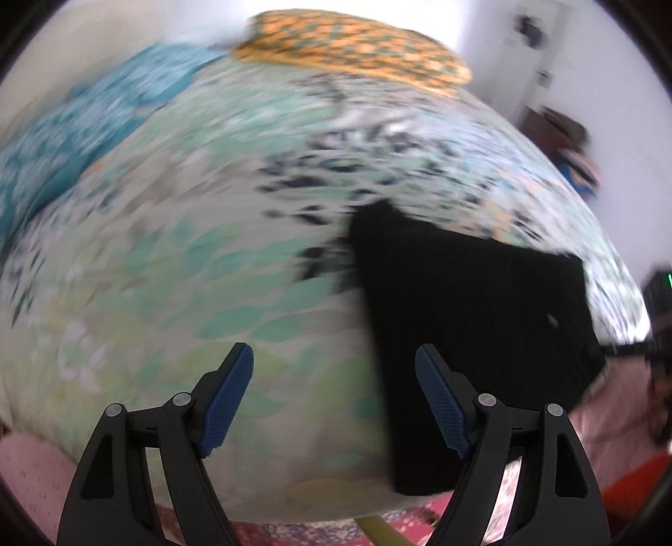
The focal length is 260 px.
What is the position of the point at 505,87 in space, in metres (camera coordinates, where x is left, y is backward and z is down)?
(-2.008, -1.883, -2.221)

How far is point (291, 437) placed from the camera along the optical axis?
0.501ft

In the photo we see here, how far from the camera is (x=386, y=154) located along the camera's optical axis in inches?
16.81

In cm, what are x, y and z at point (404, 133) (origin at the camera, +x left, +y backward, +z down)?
(-15.8, -49.2, -31.8)

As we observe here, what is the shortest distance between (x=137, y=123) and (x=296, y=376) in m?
0.682

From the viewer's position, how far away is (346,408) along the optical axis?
171mm

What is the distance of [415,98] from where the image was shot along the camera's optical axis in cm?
71.3

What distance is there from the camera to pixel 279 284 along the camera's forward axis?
23.0 centimetres

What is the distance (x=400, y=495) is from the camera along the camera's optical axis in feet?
0.447

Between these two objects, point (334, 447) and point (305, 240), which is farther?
point (305, 240)

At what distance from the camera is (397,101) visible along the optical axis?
2.123ft

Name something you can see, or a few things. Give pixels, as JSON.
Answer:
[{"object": "orange patterned pillow", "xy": [357, 53]}]

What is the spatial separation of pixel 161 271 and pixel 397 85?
1.055 meters

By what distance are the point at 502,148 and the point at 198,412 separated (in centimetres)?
89.4

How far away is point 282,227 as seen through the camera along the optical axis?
10.80 inches

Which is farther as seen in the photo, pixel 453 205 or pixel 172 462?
pixel 453 205

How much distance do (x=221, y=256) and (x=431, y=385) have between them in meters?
0.219
